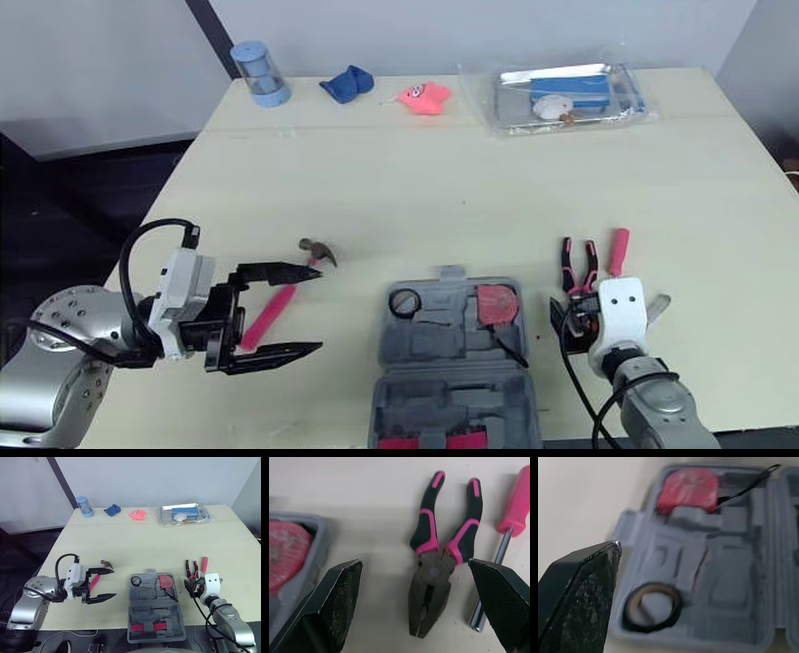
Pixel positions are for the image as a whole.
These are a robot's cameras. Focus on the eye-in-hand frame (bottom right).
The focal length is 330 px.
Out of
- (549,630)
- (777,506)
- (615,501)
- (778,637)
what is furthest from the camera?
(615,501)

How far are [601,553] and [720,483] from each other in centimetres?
25.8

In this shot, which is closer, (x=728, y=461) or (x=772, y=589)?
(x=772, y=589)

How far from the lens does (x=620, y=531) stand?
28.7 cm

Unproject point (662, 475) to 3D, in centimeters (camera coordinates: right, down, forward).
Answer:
(-0.6, -8.4, 34.0)

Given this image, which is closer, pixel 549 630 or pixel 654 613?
pixel 549 630

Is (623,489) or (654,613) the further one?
(623,489)

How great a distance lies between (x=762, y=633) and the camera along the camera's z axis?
0.22m

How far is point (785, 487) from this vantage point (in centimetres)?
30.2

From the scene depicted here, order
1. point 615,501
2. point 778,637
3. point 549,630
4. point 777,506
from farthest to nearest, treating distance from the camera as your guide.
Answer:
point 615,501
point 777,506
point 778,637
point 549,630

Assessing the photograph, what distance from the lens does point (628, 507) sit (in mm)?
327

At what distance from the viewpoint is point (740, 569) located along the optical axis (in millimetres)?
261

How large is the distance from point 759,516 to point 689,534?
2.54 inches

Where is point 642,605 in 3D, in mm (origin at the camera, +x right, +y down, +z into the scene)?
(-19, 37, 247)

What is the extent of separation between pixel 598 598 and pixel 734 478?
0.27m

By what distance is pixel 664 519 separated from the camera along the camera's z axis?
306 millimetres

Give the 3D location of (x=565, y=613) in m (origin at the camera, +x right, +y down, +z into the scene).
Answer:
(-0.020, 0.011, 0.067)

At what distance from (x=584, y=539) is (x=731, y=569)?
13.8 centimetres

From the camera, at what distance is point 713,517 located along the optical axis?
0.30 m

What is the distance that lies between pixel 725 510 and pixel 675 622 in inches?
4.74

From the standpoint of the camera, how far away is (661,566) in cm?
27.0

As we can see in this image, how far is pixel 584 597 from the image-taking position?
7.6 centimetres
